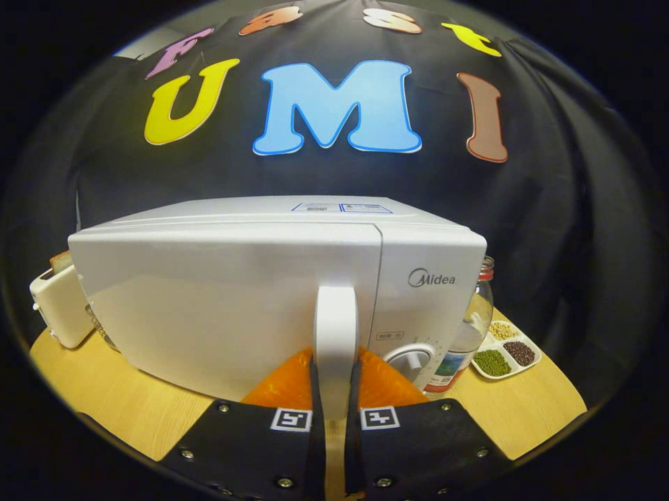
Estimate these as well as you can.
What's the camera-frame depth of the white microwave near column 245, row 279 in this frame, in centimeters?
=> 11.3 centimeters or so.
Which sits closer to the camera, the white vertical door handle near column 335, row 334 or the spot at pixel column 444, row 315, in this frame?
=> The white vertical door handle near column 335, row 334 is closer.
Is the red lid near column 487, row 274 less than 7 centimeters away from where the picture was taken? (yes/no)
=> no
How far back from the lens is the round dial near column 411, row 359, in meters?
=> Its depth is about 0.134 meters.
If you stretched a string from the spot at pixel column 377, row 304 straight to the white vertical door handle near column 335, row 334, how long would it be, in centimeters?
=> Looks like 3.3 centimeters.
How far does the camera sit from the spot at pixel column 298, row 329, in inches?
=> 4.9 inches or so.
